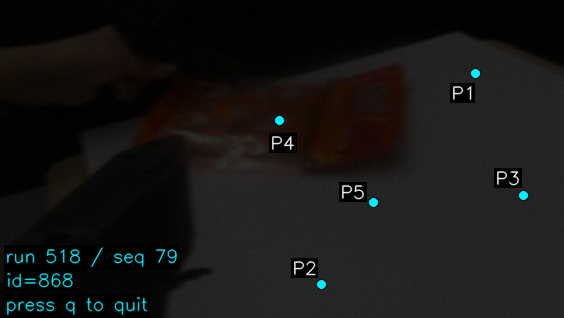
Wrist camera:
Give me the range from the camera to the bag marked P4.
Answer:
approximately 20.8 inches
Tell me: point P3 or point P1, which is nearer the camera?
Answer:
point P3
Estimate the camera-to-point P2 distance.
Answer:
approximately 14.3 inches
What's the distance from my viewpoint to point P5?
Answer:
approximately 16.9 inches
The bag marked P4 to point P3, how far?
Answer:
approximately 9.3 inches
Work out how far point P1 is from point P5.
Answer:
approximately 10.5 inches
